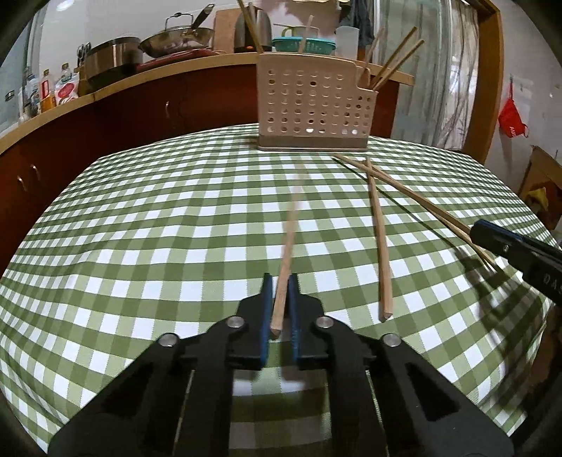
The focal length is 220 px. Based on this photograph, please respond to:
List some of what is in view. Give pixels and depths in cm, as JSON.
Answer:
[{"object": "wooden chopstick", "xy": [290, 239], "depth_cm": 16.2}, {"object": "beige perforated utensil holder", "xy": [313, 109], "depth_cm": 26.8}, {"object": "round table", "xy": [141, 229], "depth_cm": 16.6}]

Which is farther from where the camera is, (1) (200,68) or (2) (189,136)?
(1) (200,68)

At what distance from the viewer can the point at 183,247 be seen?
0.495 ft

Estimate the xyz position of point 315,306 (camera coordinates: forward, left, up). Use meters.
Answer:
(0.093, -0.016, -0.036)

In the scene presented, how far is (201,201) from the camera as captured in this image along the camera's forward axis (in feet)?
0.654

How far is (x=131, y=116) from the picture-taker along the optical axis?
54.0cm

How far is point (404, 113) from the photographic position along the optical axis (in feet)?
4.282

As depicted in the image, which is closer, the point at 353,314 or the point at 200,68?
the point at 353,314

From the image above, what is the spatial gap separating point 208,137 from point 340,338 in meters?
0.390

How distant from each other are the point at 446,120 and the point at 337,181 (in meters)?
1.949

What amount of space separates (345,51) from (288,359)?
109.0cm

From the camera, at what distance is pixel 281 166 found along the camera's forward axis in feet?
0.864

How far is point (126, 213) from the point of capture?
0.610ft

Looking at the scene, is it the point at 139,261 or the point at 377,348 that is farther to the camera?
the point at 139,261

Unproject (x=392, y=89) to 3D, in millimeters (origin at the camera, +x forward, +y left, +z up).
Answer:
(548, -378, 462)

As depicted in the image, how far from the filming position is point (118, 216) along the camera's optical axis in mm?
181

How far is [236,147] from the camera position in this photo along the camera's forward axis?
1.043 ft

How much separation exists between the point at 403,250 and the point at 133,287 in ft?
0.668
